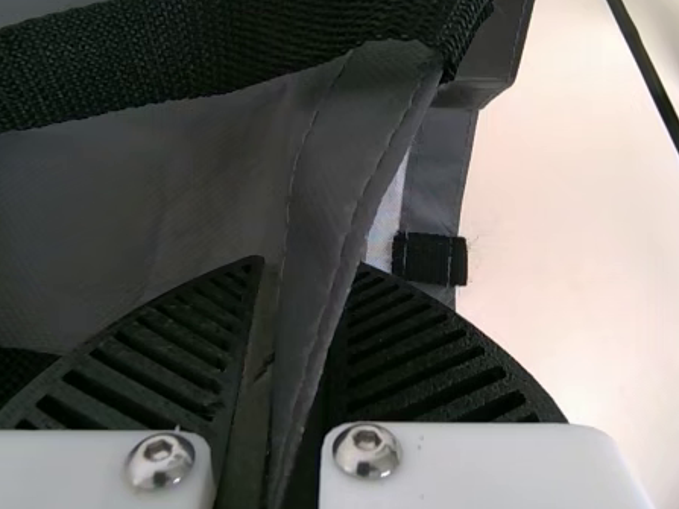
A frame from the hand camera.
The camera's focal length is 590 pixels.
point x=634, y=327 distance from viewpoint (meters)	0.442
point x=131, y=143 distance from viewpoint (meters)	0.183
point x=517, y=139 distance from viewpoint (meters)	0.441
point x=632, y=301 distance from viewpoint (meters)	0.446
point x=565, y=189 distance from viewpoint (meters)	0.446
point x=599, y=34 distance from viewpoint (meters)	0.490
